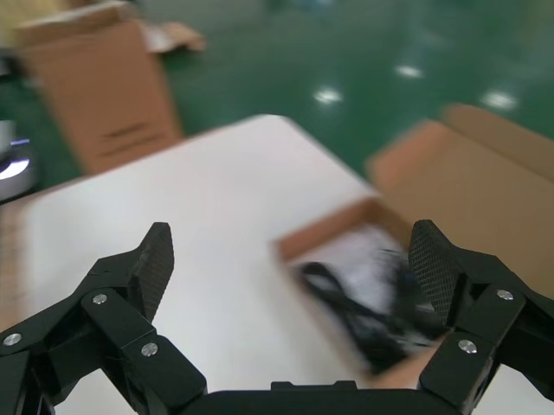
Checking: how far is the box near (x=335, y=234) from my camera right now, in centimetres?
I'd estimate 57.8 centimeters.
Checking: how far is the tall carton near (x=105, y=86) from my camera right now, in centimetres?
I'd estimate 135.0 centimeters.
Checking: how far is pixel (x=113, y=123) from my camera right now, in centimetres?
I'd estimate 144.4 centimeters.
